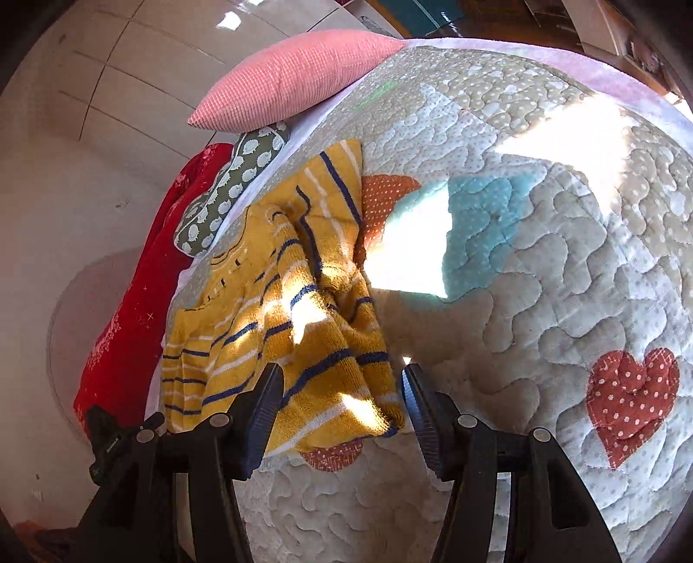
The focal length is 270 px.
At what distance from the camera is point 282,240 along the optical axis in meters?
0.183

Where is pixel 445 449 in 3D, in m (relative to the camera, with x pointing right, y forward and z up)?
(0.031, 0.065, -0.044)

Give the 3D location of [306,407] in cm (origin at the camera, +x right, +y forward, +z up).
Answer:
(-1.8, 12.5, -5.5)

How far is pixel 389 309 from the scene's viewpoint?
0.484 ft

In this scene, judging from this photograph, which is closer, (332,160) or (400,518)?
(400,518)

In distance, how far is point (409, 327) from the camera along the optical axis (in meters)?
0.134

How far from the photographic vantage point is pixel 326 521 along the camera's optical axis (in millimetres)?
115

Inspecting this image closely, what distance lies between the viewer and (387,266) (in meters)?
0.159

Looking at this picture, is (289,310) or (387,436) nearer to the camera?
(387,436)

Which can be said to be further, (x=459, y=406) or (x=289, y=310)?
(x=289, y=310)

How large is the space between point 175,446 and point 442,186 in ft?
0.603

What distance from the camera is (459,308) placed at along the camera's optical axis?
0.383 ft

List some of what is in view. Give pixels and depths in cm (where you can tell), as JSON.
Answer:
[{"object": "red blanket", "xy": [143, 303], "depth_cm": 66.1}, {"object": "sweater", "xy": [277, 329]}]

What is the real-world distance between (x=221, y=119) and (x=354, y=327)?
0.418 meters

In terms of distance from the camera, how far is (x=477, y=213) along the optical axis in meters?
0.123

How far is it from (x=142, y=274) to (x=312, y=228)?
0.796 m

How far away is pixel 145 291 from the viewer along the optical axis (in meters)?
0.670

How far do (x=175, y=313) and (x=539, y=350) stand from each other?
2.412ft
